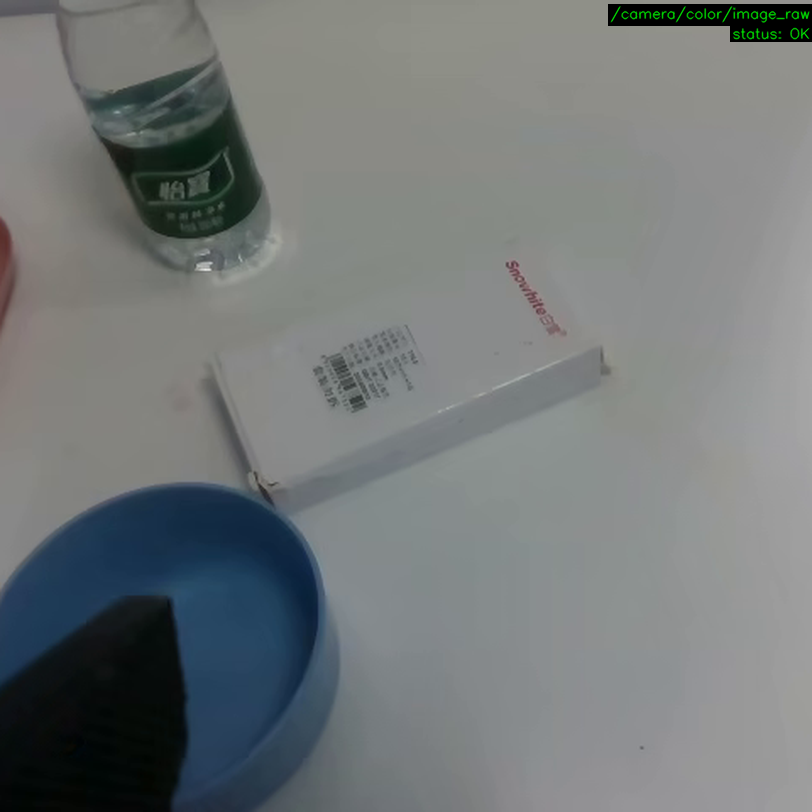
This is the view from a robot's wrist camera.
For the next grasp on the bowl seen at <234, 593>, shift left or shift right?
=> left
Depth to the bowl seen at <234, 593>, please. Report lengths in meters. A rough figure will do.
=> 0.38
